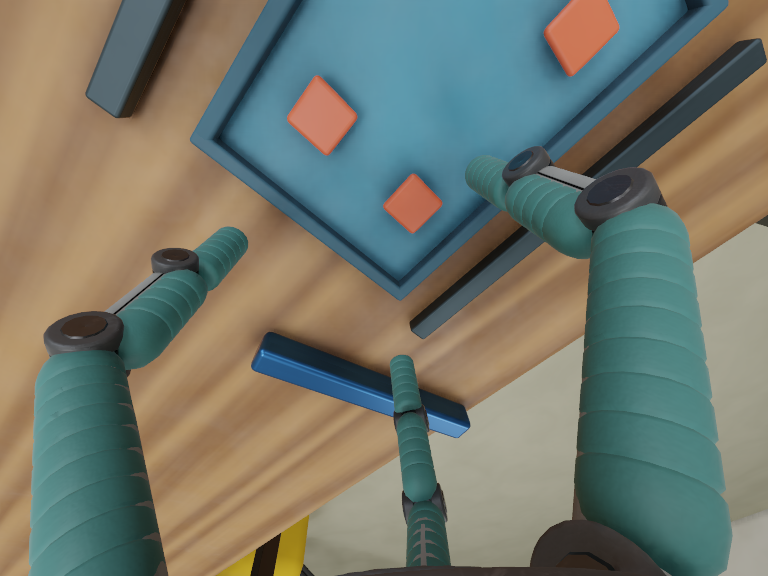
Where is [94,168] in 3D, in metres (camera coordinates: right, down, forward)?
(-0.161, -0.066, 0.170)

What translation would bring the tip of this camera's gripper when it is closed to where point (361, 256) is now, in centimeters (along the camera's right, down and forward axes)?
(-0.7, -0.9, 1.4)

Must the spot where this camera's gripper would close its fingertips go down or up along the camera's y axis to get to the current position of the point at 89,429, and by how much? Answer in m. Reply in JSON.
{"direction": "down", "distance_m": 0.037}

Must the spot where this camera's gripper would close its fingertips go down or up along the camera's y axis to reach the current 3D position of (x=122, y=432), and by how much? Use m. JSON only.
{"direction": "down", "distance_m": 0.039}

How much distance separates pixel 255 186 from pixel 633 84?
7.32 inches

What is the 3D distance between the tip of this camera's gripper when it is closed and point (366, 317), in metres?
0.08

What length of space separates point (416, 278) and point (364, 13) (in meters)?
0.13

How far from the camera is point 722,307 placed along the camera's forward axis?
4.599 feet

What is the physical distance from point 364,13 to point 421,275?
5.01 inches

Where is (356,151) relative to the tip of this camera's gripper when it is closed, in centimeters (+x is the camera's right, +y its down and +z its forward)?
(-0.8, -6.1, -0.9)

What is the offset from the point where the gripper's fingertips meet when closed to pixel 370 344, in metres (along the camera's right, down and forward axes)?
(-0.005, 0.056, 0.085)

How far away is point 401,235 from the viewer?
18.4cm

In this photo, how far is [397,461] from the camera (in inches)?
74.59

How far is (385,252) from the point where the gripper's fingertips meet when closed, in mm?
27

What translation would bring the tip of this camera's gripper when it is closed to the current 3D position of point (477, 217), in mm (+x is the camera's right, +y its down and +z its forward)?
(59, -30, 5)

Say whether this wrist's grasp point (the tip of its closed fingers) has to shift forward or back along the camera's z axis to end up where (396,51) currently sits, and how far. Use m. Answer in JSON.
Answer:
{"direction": "back", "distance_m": 0.029}

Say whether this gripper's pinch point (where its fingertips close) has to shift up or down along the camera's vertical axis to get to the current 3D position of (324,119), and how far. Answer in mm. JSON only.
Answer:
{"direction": "up", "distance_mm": 67}

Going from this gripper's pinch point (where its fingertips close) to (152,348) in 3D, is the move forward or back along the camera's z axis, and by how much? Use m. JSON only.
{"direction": "back", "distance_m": 0.080}

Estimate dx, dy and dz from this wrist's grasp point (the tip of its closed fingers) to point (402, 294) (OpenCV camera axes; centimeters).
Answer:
(1.8, 1.4, 2.8)

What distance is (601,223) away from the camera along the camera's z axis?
0.07 m
